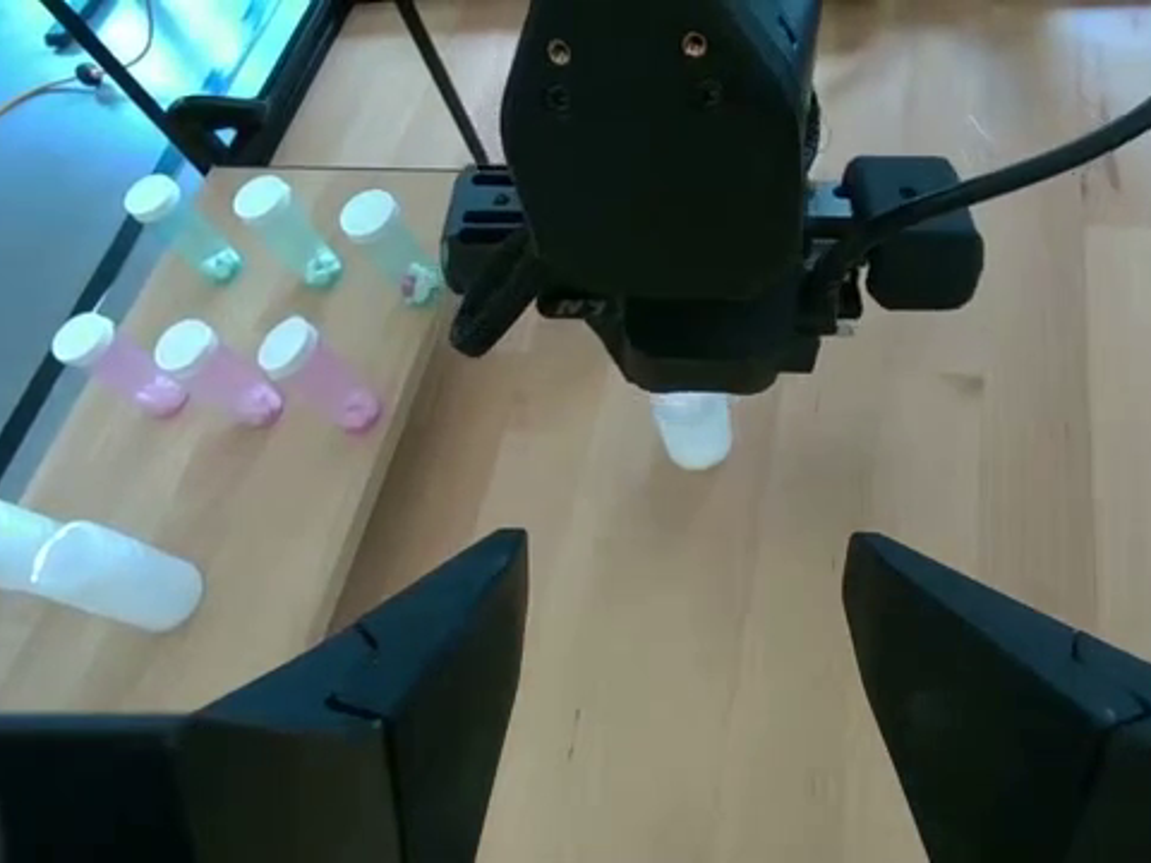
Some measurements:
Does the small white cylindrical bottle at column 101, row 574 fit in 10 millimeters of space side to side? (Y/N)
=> N
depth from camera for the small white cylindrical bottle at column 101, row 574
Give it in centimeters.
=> 30.6 centimeters
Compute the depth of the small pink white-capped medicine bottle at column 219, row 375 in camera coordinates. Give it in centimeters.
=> 35.5 centimeters
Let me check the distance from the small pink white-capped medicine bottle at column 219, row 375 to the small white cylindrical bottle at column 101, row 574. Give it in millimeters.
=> 99 millimeters
